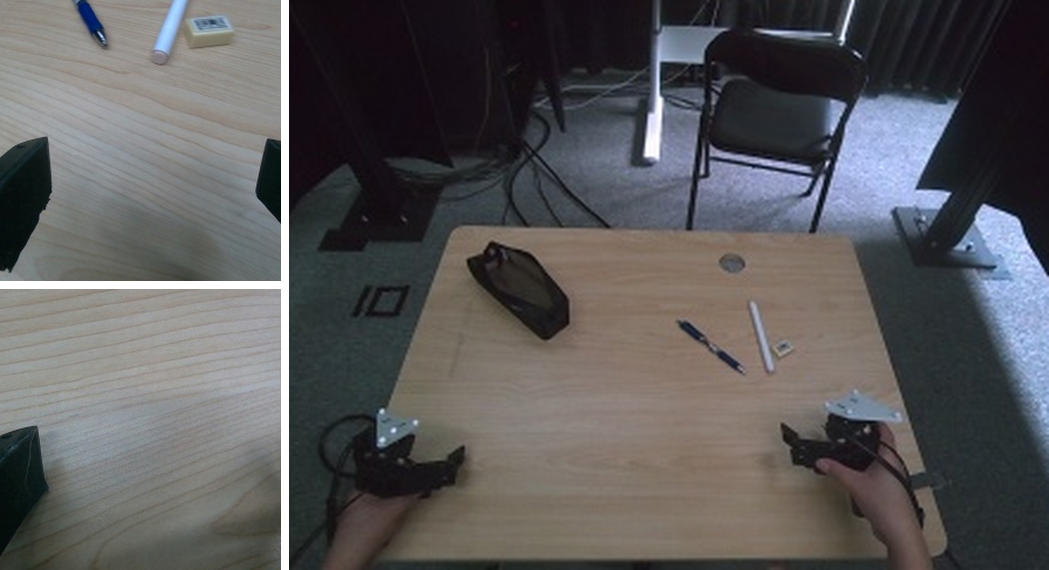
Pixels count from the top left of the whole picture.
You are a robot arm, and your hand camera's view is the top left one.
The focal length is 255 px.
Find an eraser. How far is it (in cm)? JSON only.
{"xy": [210, 31], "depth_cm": 18.7}
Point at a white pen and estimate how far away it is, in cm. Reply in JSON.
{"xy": [169, 31], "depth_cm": 19.1}
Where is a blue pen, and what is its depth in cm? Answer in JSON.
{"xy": [90, 19], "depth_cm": 20.4}
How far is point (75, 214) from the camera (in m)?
0.130
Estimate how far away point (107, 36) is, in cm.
20.6
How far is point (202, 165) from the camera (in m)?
0.143
